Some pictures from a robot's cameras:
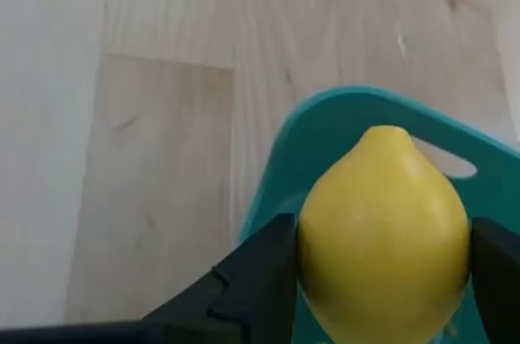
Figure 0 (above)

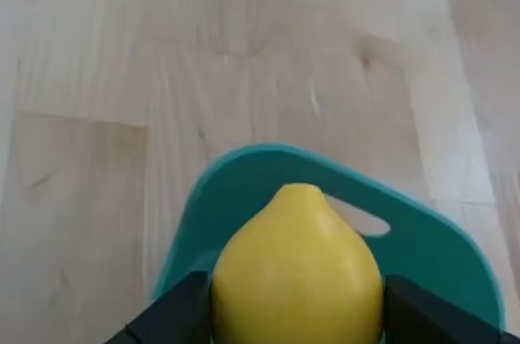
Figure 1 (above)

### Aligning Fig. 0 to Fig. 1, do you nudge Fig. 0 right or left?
left

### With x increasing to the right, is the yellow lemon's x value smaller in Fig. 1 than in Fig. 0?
yes

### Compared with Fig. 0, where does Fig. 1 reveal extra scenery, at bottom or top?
top

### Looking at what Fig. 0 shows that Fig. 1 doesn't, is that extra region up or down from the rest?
down

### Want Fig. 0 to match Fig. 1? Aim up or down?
up

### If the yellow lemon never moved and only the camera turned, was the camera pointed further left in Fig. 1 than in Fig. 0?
no

